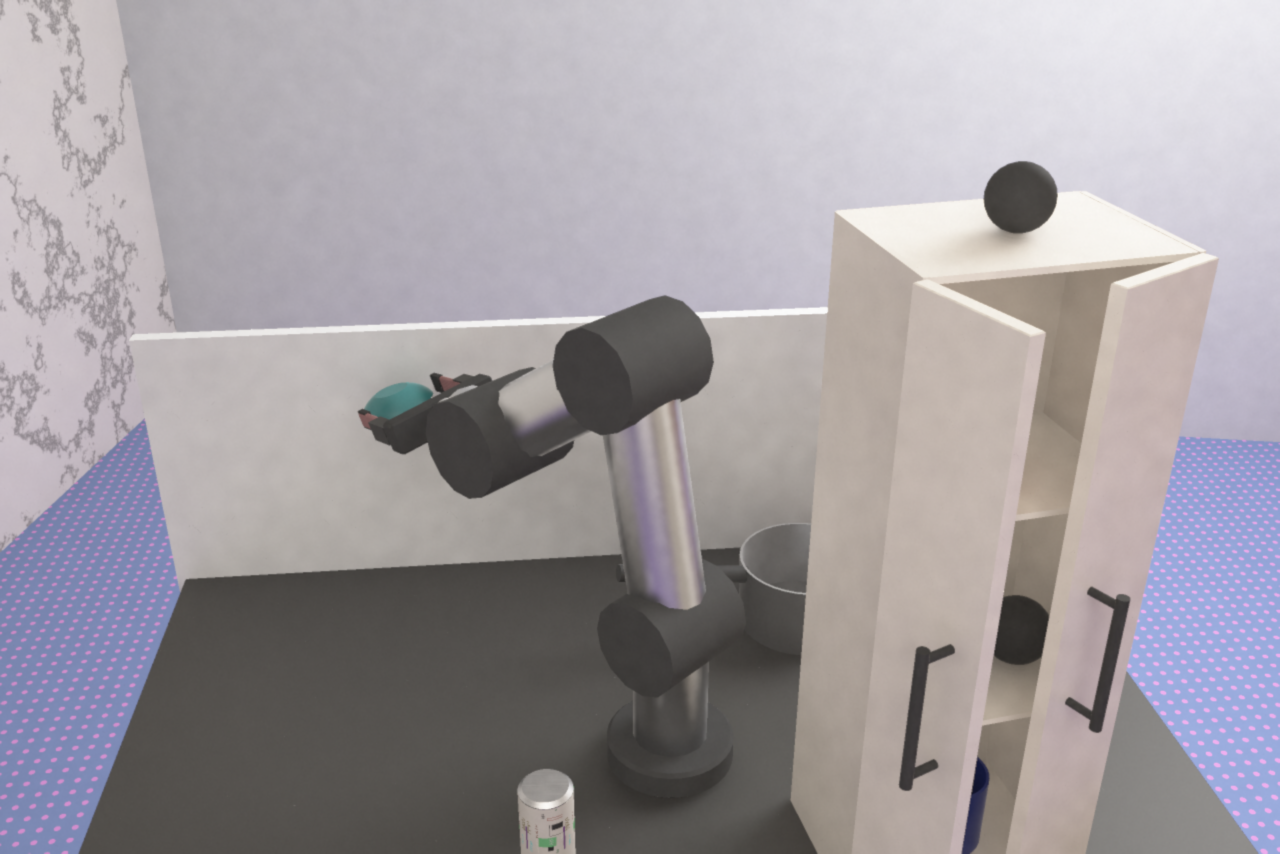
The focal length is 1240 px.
<question>Compute the norm of the vector from the bowl at [397, 399] to the spot at [361, 453]. No need to be exact.</question>
<answer>0.17 meters</answer>
<question>depth check: the ball at [1021, 630] beyond the bowl at [397, 399]? True or false?</question>
<answer>False</answer>
<question>How far back from the spot at [1033, 818] is the spot at [1109, 790] along the optical axis? No need to be exact.</question>
<answer>0.23 meters</answer>
<question>Depth reading at the spot at [798, 550]? No need to be exact.</question>
<answer>1.69 meters</answer>
<question>Tell me how far into the scene the spot at [361, 453] sits, measured from the camera. No need to be exact.</question>
<answer>1.67 meters</answer>
